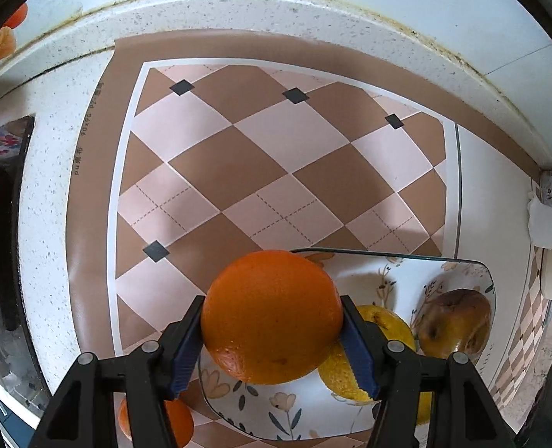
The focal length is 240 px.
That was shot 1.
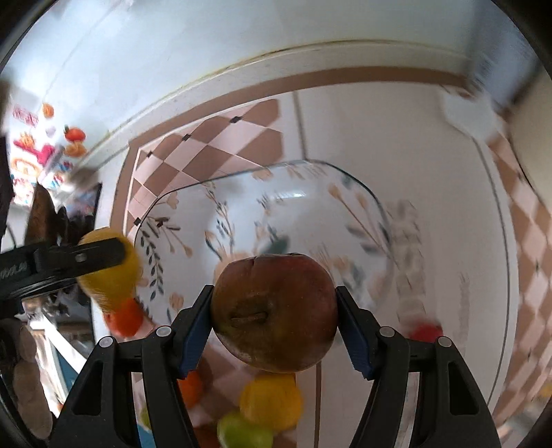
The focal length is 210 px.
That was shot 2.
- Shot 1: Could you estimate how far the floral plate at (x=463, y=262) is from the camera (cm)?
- 14.3 centimeters
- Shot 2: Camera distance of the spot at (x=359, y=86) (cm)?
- 20.1 centimeters
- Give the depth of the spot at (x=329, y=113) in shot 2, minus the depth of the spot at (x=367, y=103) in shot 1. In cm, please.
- 4.5 centimeters
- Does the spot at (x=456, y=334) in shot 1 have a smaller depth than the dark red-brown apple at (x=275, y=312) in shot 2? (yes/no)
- no
